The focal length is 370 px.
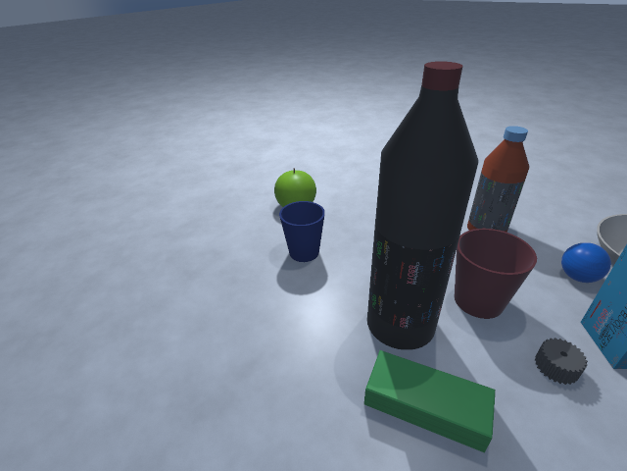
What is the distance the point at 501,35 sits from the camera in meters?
2.253

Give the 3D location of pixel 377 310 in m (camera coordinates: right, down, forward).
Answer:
(0.076, 0.089, 0.437)

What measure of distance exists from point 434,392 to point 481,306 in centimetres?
15.1

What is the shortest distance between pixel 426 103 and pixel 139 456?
1.379ft

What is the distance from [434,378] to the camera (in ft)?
1.254

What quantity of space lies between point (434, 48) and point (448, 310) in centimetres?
191.1

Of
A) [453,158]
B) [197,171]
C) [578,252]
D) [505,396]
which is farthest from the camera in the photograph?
[197,171]

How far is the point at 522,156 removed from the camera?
545 millimetres

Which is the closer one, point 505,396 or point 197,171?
point 505,396

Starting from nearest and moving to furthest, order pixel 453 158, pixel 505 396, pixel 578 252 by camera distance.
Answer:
pixel 453 158 < pixel 505 396 < pixel 578 252

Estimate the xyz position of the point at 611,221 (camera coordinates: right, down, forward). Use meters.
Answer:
(0.476, -0.023, 0.590)

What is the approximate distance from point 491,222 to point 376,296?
0.292 m

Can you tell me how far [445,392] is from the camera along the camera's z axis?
1.213 ft

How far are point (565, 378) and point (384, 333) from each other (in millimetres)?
198

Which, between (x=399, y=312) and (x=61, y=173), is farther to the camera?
(x=61, y=173)

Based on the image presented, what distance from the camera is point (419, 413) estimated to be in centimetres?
36.0

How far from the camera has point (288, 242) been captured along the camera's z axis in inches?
22.50

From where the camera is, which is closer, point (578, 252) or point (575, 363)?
point (575, 363)

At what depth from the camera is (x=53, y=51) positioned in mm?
2249

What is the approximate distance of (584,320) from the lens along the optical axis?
46.7 centimetres

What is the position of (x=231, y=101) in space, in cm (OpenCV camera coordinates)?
(-28.8, -47.1, 130.2)

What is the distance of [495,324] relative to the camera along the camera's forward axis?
1.562 ft

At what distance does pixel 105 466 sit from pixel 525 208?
739 millimetres
